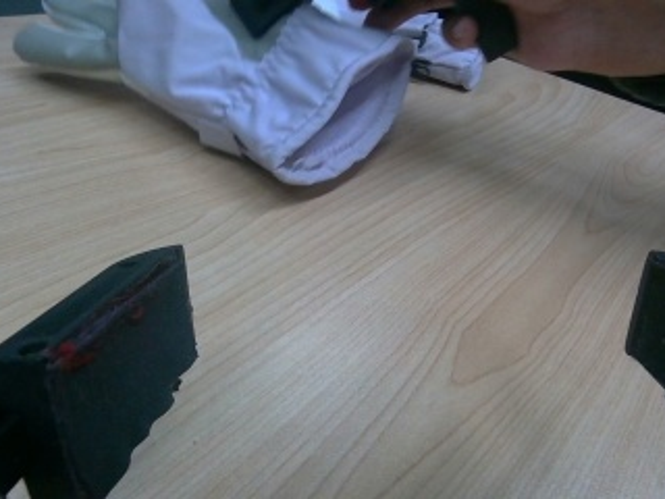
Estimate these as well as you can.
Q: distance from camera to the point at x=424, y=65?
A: 36.3 centimetres
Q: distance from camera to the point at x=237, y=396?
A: 14.2 centimetres
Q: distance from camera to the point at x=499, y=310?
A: 17.9 centimetres
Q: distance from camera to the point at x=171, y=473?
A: 12.2 centimetres
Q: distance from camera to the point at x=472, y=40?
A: 22.7 centimetres
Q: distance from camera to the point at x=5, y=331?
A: 15.4 centimetres
